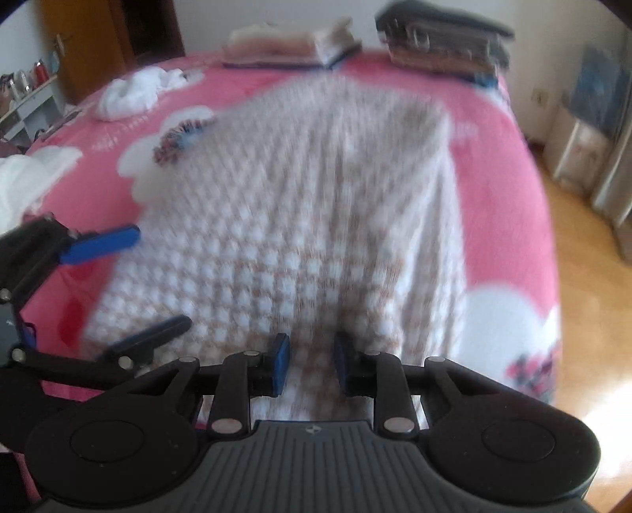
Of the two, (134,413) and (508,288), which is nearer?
(134,413)

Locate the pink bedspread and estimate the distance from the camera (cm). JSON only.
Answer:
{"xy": [502, 166], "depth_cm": 26.8}

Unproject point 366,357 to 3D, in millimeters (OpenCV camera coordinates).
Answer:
(18, 29, 94)

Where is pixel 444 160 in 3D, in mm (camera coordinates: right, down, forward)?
(92, -76, 182)

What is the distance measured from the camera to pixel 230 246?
0.509ft

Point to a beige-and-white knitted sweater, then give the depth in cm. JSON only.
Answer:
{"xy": [296, 197], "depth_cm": 16.6}

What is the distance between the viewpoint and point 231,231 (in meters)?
0.16

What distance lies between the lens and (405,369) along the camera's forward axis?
8.6 centimetres

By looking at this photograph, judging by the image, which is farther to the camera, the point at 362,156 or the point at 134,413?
the point at 362,156

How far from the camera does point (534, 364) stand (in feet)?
0.50

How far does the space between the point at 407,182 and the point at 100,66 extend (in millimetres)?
2579

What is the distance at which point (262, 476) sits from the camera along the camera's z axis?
0.138 ft

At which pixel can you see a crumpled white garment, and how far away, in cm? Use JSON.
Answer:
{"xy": [130, 91], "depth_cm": 45.1}

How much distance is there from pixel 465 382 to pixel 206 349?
11.6 cm

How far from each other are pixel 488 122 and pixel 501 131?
2.7cm

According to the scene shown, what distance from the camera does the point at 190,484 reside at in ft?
0.12

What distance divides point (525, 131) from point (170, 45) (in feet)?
7.62

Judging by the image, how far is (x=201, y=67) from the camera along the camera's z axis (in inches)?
24.74

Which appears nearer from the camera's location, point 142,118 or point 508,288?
point 508,288

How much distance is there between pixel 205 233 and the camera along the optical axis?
0.522ft
